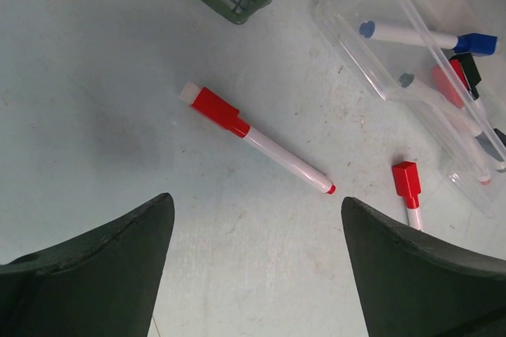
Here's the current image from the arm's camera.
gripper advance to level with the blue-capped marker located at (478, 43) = 4.4 inches
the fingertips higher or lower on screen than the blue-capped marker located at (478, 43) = lower
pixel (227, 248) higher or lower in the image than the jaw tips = lower
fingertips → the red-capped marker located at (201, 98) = 2.4 inches
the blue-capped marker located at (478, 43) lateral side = right
